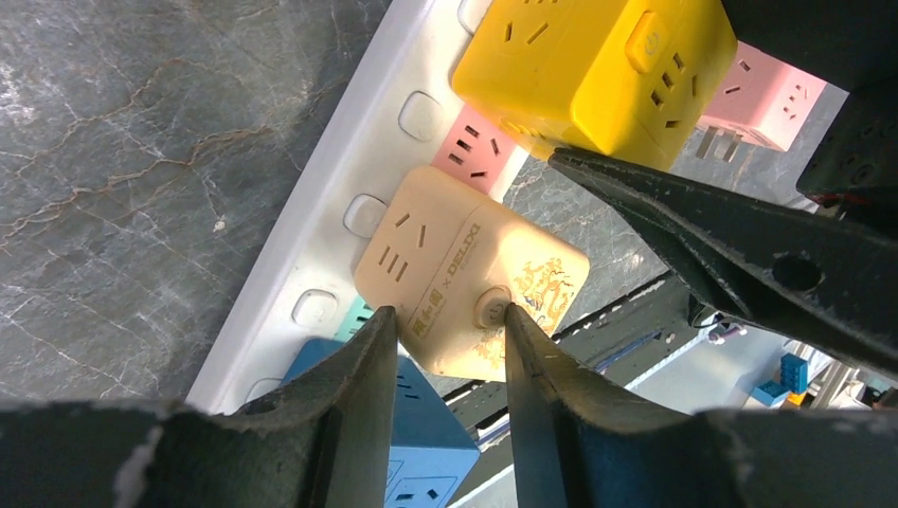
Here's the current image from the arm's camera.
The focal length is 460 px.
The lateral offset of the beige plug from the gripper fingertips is 0.3 cm to the right.
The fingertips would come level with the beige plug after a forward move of 0.7 cm.
